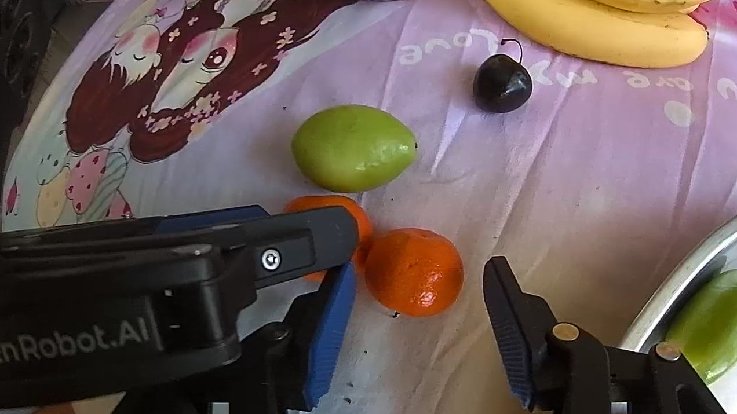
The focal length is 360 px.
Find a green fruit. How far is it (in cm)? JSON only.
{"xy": [349, 147], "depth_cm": 14.1}
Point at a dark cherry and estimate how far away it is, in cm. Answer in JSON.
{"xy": [500, 81], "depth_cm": 15.9}
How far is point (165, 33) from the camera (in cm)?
25.2
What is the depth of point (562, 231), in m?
0.140
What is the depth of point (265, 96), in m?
0.199
